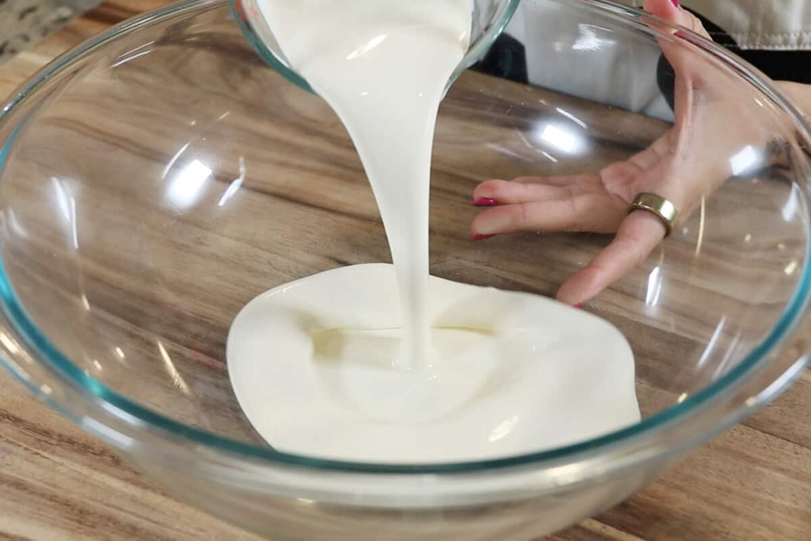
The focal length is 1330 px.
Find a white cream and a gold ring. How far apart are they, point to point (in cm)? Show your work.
White cream: pixel (441, 403), depth: about 53.0 cm
Gold ring: pixel (656, 208), depth: about 57.3 cm
Offset in the image plane: about 12.3 cm
Depth offset = 57.3 - 53.0 = 4.3 cm
Straight-line distance = sqrt(offset in the image plane^2 + depth offset^2) = sqrt(12.3^2 + 4.3^2) = 13.0 cm
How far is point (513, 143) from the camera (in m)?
0.63
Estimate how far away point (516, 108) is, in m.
0.63
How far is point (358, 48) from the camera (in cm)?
52.0
